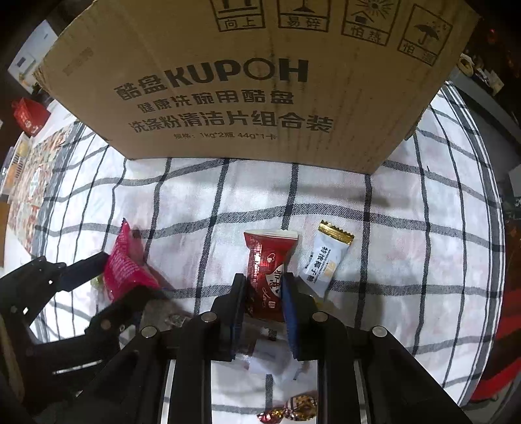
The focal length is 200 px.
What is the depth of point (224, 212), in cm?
14.9
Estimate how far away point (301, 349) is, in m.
0.066
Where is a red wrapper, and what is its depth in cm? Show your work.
Location: (270, 248)
Endpoints: (270, 231), (270, 320)
Span in the image = 320 - 231 = 89 px
Physical span ≈ 5.7 cm
Distance from the camera = focal length · physical span / span in the image = 200 · 5.7 / 89 = 12.8 cm
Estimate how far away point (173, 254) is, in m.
0.146
